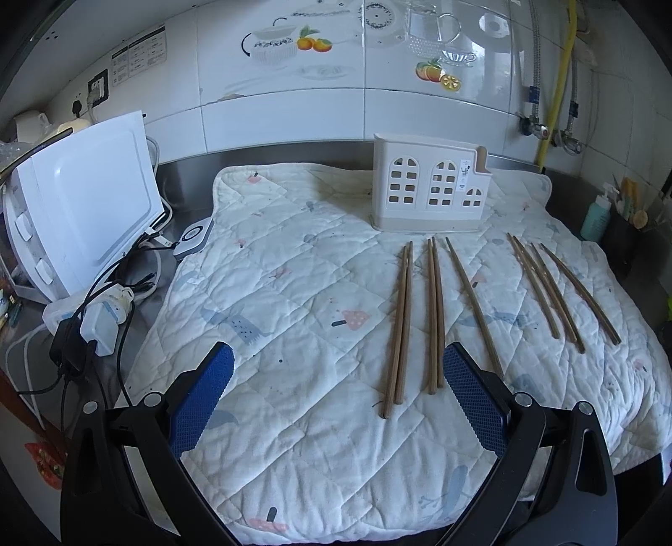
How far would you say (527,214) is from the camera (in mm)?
479

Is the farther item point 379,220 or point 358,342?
point 379,220

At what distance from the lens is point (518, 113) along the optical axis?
404mm

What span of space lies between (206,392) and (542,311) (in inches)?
13.93

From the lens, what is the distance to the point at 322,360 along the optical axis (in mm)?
220

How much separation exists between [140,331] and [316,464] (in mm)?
261

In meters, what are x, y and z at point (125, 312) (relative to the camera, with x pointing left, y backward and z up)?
(0.271, -0.243, -0.052)

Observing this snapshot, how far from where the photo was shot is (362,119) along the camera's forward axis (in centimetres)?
44.6

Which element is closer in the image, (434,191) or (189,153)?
(434,191)

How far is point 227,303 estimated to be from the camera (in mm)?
272

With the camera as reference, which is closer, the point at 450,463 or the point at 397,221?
the point at 450,463

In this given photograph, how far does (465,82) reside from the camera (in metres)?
0.38

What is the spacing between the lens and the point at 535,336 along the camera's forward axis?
0.22 metres

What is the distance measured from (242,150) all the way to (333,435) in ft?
1.65

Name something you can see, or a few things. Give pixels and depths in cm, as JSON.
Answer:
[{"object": "quilted mat", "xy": [293, 303], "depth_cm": 27.6}, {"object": "cream utensil holder", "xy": [428, 189], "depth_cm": 35.5}]

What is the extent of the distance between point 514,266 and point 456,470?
30.1 cm

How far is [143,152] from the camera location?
357 mm

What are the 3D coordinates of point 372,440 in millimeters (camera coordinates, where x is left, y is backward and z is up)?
(-25, -162, -125)
